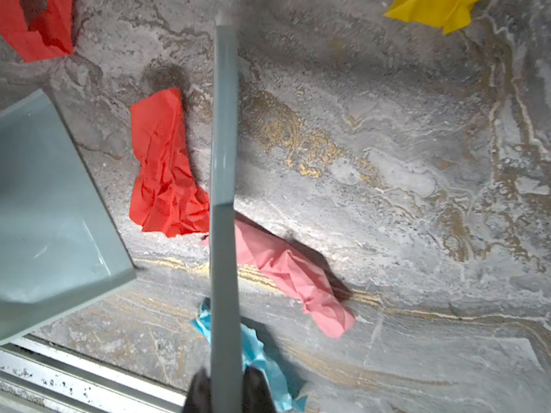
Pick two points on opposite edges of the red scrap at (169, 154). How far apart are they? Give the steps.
Real size ≈ 8.9 cm
Edge pixels: (169, 89), (169, 237)
Size in pixels = 237 - 89 = 148 px
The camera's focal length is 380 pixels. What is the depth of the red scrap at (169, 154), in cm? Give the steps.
Distance from the camera = focal length * real size / size in pixels = 380 * 8.9 / 148 = 22.9 cm
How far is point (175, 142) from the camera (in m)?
0.22
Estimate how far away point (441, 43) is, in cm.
18.8
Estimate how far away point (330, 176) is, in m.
0.22
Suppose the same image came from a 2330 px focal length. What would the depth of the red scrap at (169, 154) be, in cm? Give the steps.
Distance from the camera = focal length * real size / size in pixels = 2330 * 8.9 / 148 = 140.1 cm
